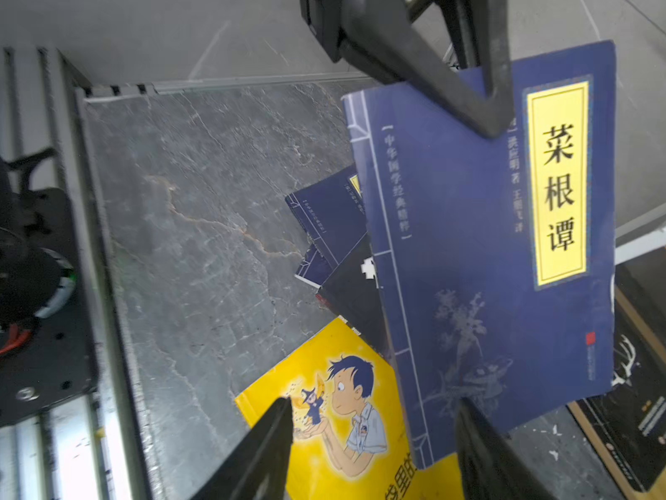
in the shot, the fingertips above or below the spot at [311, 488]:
above
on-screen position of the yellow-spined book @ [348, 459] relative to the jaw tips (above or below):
below
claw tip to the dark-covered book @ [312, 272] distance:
24 cm
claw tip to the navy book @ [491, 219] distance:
10 cm
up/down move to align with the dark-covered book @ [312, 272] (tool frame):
down by 8 cm
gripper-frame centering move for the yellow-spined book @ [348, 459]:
left by 2 cm, down by 18 cm
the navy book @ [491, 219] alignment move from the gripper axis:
right by 6 cm, up by 4 cm
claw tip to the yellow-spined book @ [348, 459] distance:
20 cm
